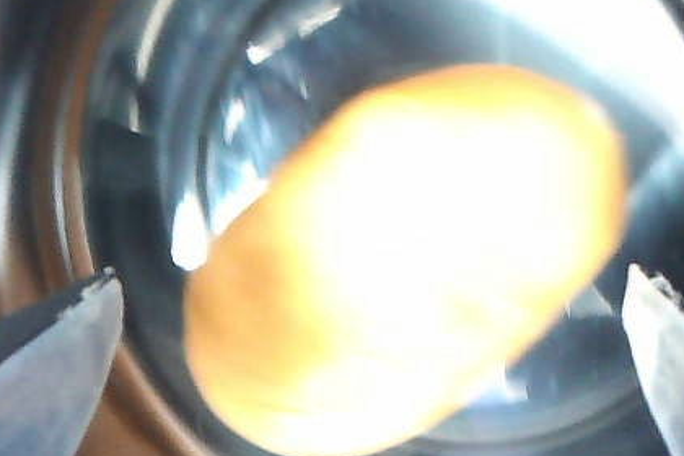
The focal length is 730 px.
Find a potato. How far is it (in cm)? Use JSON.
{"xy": [432, 228], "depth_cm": 12.1}
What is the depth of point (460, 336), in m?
0.12
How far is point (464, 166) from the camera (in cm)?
12.1
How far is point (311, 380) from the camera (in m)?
0.12
